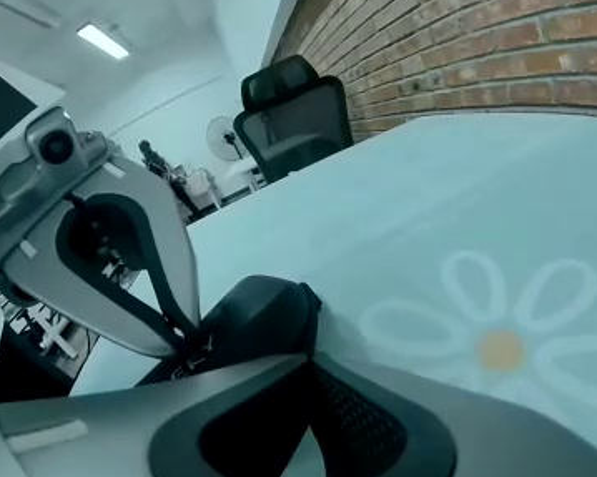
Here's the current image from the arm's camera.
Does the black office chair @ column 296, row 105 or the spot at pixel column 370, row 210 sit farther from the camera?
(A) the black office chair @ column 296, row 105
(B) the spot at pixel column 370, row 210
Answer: A
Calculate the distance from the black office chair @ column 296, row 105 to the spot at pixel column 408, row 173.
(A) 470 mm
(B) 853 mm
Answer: B
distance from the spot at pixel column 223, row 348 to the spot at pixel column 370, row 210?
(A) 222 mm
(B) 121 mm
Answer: A
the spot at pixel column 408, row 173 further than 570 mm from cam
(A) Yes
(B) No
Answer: B
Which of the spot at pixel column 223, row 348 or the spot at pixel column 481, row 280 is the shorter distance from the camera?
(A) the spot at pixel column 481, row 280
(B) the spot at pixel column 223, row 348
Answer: B
